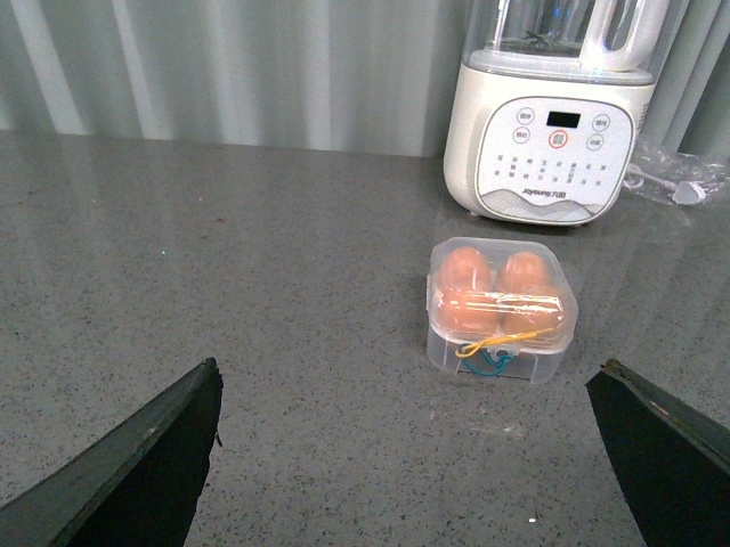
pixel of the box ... column 499, row 308
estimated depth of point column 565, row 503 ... 24.7 cm.
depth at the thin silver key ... Thin silver key not found.
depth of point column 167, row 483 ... 7.7 cm.
